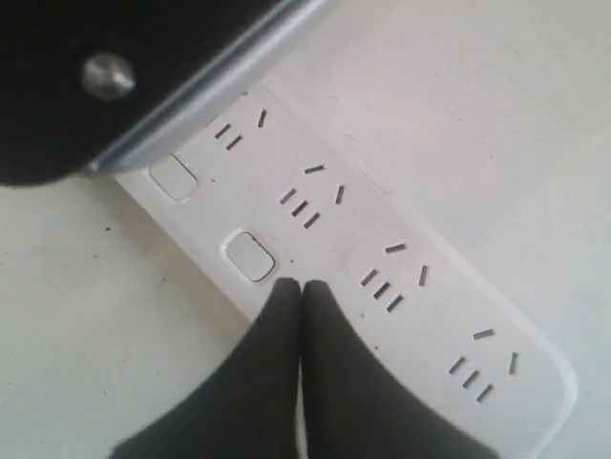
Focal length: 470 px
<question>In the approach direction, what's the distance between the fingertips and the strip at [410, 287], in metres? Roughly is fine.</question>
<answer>0.06 m.</answer>
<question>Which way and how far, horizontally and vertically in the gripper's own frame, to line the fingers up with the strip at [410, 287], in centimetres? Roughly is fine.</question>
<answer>Right 4 cm, down 2 cm.</answer>
